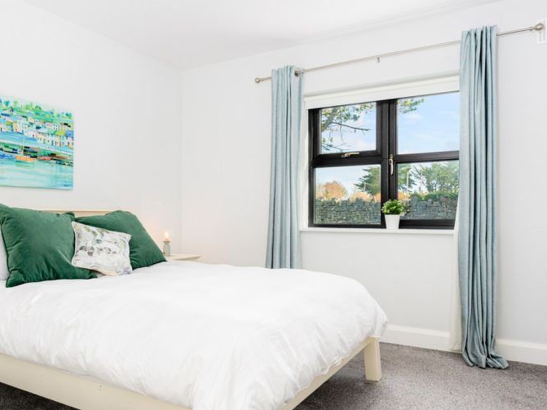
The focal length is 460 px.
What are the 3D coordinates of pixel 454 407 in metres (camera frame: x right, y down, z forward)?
(0.94, 1.07, 2.42)

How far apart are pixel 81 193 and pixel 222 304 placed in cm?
226

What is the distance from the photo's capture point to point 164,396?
1.50 m

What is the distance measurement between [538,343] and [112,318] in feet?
9.45

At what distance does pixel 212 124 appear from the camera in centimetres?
456

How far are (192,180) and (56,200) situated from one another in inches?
60.4

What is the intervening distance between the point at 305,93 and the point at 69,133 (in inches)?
78.7

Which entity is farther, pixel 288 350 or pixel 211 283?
pixel 211 283

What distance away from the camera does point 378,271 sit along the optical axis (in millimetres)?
3738

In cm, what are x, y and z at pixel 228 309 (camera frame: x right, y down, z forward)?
(-17, 40, 172)

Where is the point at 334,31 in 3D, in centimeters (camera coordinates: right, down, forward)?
(49, -141, 386)

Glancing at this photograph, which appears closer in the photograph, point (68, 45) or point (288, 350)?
point (288, 350)

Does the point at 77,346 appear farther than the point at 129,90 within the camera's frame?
No

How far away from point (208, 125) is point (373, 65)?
1680 millimetres

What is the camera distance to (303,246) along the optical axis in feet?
13.3

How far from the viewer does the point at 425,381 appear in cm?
280

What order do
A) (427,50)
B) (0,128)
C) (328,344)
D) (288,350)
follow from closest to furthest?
1. (288,350)
2. (328,344)
3. (0,128)
4. (427,50)

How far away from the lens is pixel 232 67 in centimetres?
448

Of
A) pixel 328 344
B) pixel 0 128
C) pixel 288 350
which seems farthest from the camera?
pixel 0 128

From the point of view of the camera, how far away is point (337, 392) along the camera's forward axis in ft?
8.47

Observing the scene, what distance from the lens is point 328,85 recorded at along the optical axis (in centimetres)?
401

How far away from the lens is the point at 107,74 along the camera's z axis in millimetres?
3845

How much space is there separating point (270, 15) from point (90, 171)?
186cm
